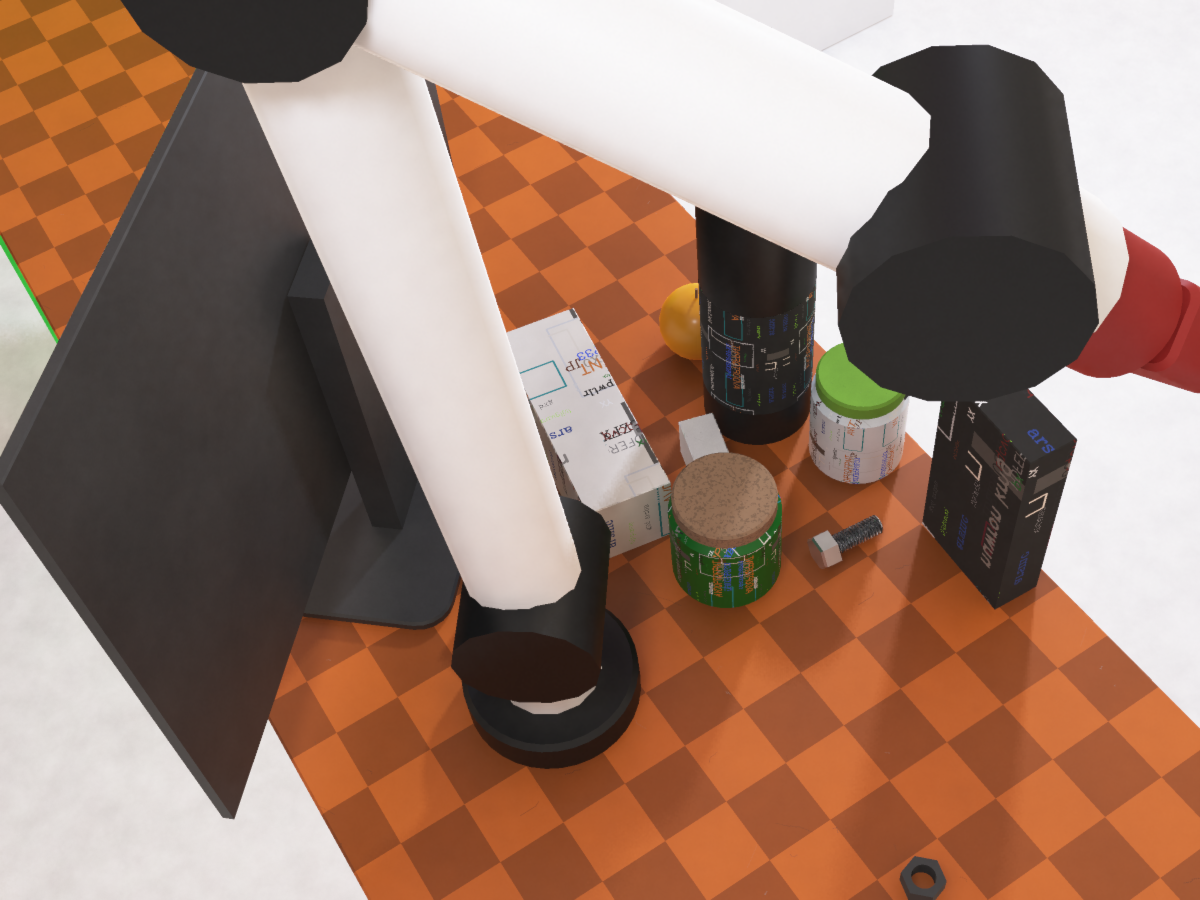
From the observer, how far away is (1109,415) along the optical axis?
2315mm

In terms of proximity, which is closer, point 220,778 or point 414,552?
point 220,778

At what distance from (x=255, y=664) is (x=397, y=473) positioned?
225mm

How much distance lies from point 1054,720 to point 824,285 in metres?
1.530

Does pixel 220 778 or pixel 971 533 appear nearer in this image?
pixel 220 778

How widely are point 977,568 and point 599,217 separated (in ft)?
1.633

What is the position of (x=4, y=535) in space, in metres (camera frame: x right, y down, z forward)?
(-0.925, 0.133, 2.357)

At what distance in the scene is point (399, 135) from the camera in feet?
2.144

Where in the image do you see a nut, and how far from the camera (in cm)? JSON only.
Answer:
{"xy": [928, 869], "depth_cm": 100.1}

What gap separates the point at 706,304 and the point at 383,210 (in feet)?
1.590

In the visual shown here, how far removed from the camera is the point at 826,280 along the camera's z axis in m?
2.528

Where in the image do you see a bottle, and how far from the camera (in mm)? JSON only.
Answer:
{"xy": [754, 331], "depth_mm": 1116}

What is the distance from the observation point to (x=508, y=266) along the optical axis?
137.0cm

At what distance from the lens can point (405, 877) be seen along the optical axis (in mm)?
1036

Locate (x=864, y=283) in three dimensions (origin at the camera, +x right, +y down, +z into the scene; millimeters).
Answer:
(98, -62, 564)

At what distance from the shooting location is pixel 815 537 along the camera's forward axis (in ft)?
3.745

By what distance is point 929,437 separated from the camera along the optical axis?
7.609ft

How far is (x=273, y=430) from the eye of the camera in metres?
0.986

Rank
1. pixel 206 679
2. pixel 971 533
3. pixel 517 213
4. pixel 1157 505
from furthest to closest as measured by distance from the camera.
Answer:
1. pixel 1157 505
2. pixel 517 213
3. pixel 971 533
4. pixel 206 679
